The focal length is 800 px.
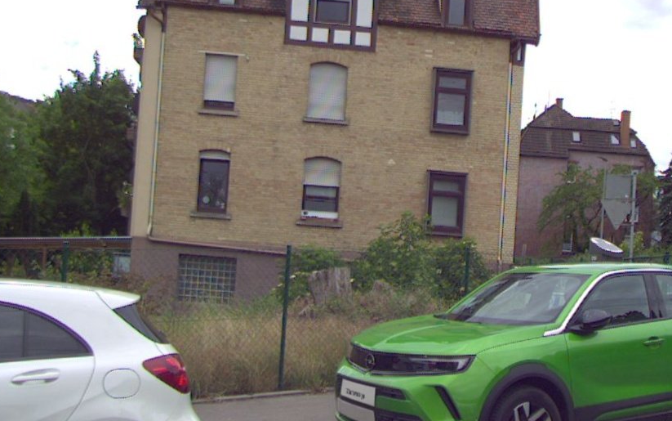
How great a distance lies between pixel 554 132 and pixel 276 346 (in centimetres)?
6882

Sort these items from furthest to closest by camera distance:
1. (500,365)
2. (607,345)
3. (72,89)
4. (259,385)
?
(72,89)
(259,385)
(607,345)
(500,365)

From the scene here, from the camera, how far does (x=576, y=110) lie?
75999 millimetres

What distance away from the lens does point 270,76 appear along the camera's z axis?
1016 inches

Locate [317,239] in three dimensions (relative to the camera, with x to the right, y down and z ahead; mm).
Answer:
(-574, 898, 25532)

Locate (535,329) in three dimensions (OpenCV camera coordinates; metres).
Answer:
(1.48, 0.84, 5.86)

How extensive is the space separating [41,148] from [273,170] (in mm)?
34694

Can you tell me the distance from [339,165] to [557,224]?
5093cm

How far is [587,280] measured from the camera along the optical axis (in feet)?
20.4

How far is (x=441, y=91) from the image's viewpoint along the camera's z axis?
2596cm

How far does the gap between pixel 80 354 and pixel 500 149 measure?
22.8 meters

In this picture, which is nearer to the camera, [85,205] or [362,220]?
[362,220]

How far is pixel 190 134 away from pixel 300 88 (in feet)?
12.2

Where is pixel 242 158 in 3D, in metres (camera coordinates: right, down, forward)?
(-2.92, -1.56, 25.63)

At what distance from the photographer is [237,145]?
25.7 meters

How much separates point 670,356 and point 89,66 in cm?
5231

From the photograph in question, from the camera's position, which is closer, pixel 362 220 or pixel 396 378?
pixel 396 378

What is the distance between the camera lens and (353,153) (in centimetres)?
2578

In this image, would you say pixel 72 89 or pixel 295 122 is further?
pixel 72 89

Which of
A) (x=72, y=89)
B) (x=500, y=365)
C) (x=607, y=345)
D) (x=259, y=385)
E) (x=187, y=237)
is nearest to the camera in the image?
(x=500, y=365)

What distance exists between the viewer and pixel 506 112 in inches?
1023

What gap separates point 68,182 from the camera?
57.0 m

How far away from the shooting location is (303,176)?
84.5 ft
